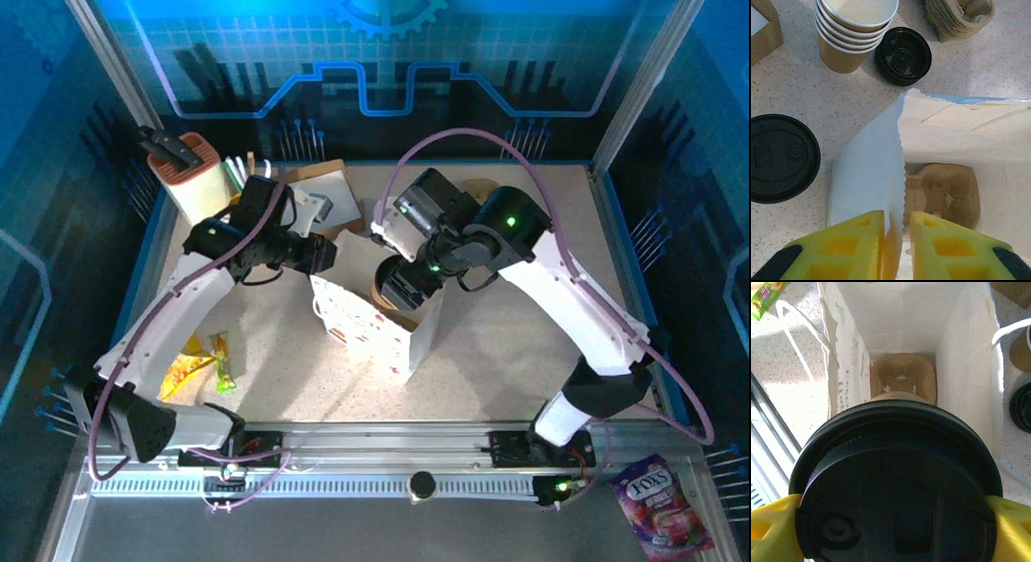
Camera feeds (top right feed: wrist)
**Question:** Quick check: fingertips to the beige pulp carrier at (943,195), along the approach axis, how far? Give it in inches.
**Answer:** 7.3 in

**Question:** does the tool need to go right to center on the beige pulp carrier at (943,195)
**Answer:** Yes

